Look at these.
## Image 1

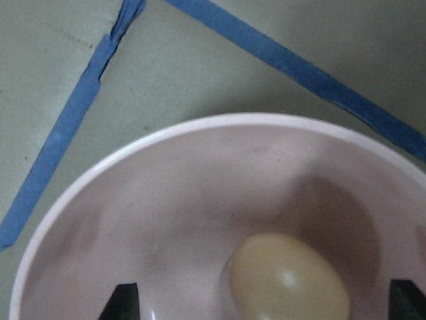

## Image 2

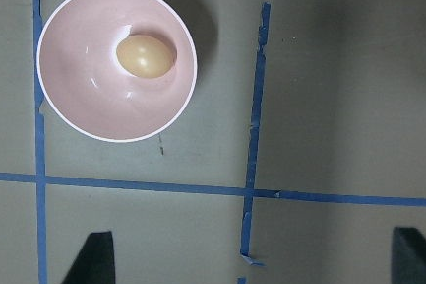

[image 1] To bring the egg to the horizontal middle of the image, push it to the left.
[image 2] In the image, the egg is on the left.
